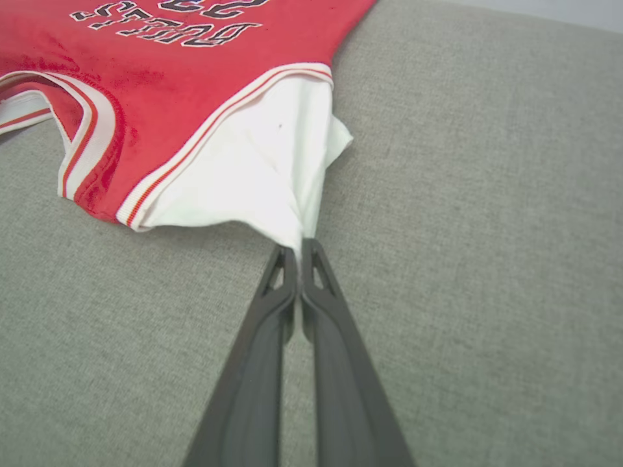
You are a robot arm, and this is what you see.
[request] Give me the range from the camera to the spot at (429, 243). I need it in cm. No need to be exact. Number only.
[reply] 17
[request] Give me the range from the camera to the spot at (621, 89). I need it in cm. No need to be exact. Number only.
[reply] 23
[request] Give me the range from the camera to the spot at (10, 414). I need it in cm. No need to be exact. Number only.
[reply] 14
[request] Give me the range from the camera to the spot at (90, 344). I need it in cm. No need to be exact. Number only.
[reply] 15
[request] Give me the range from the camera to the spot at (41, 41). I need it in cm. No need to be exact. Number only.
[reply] 22
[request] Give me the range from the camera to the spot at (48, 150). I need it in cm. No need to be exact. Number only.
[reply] 21
